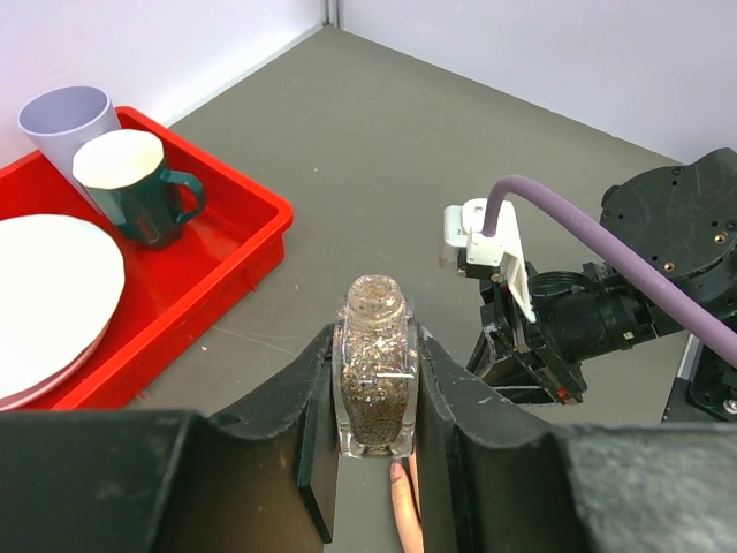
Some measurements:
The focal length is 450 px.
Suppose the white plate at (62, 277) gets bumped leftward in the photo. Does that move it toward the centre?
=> no
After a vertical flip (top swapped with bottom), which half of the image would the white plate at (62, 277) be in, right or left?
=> left
